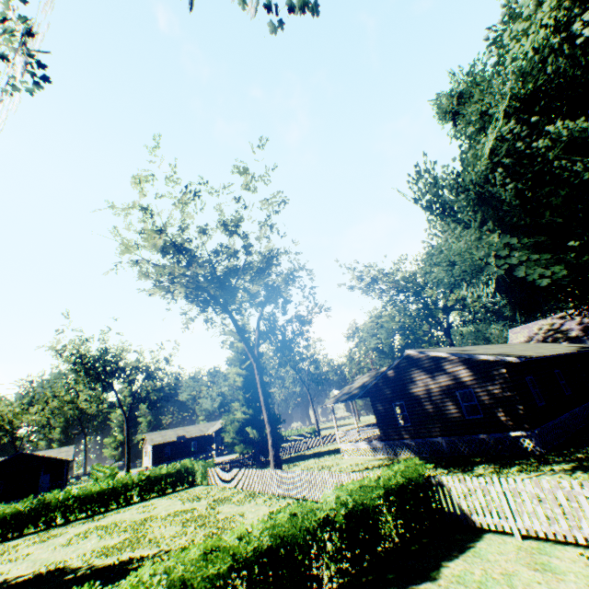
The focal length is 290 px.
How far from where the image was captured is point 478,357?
16.7 metres

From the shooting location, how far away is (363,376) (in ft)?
97.8

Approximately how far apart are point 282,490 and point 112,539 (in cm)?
880

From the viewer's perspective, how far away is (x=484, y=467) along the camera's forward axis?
46.7 ft

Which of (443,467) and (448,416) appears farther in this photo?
(448,416)

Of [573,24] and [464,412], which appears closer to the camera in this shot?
[573,24]

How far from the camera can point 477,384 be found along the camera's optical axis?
56.2ft

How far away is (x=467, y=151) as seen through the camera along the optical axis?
17.1 m

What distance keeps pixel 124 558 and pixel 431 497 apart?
12.3m

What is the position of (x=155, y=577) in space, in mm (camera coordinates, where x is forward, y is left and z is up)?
(5281, 2484, -5075)

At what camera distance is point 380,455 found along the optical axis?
2241 centimetres

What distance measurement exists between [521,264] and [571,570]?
22037 mm

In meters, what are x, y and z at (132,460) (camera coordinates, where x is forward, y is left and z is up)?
(78.19, 43.13, -44.10)

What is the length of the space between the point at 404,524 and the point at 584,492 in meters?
4.22

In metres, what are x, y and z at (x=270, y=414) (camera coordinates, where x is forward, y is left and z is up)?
(21.06, 1.74, -8.59)

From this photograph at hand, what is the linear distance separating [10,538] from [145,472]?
8.69m

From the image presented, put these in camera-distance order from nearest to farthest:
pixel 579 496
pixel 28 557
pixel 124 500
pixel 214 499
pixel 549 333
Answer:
pixel 579 496 → pixel 28 557 → pixel 214 499 → pixel 124 500 → pixel 549 333

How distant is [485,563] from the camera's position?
6801mm

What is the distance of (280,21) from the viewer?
255 inches

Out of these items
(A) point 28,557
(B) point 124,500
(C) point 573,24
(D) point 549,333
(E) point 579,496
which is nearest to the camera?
(E) point 579,496

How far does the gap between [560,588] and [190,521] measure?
1574 cm

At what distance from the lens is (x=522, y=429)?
15227 millimetres

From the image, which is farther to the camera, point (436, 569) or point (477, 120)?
point (477, 120)
